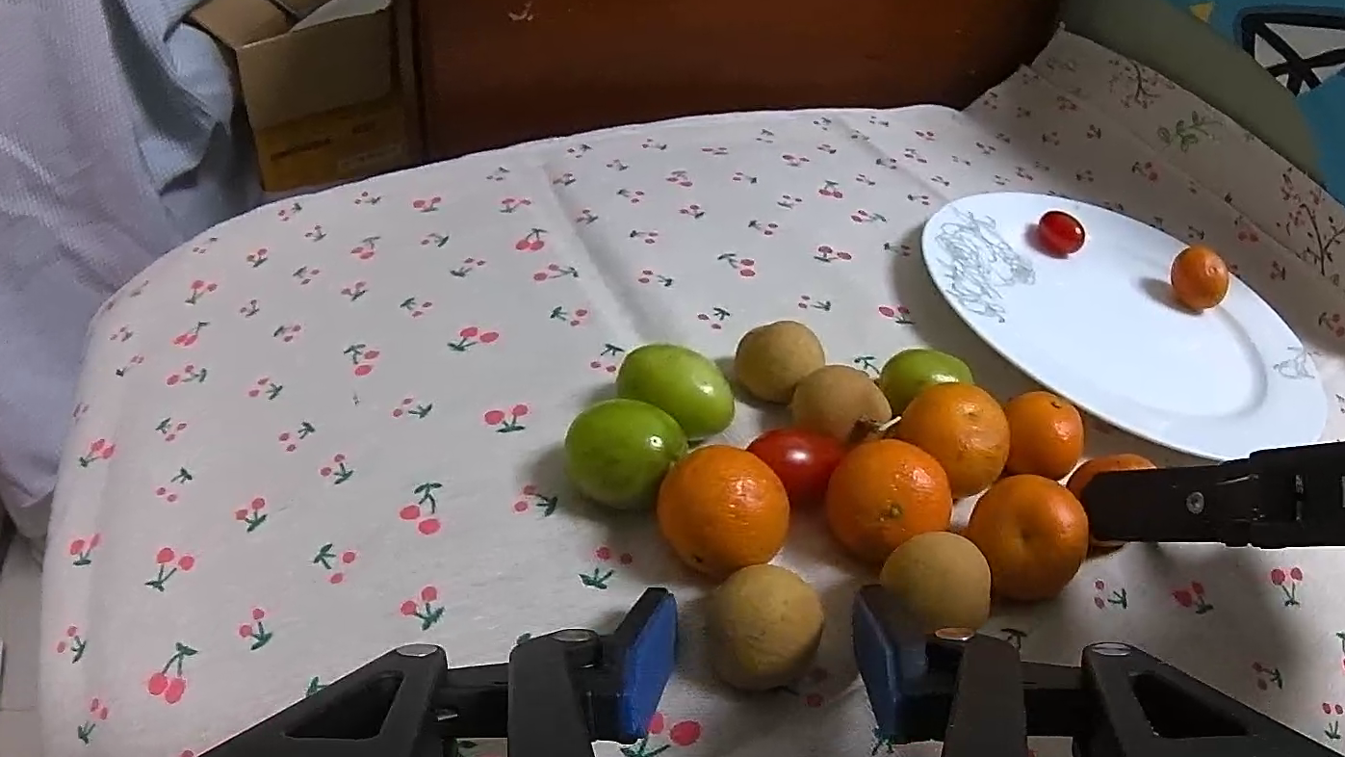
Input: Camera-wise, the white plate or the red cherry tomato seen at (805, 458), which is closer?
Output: The red cherry tomato is nearer the lens.
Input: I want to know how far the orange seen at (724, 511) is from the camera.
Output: Maybe 16.3 cm.
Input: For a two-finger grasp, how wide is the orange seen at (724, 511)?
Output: It's about 3.1 cm across.
